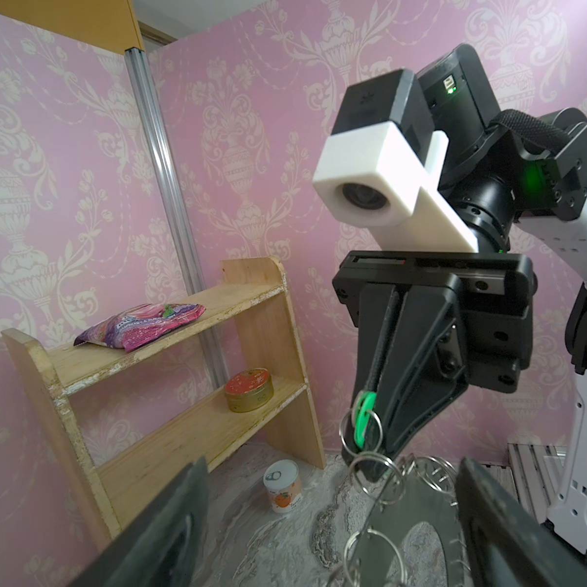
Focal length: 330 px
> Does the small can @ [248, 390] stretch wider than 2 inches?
Yes.
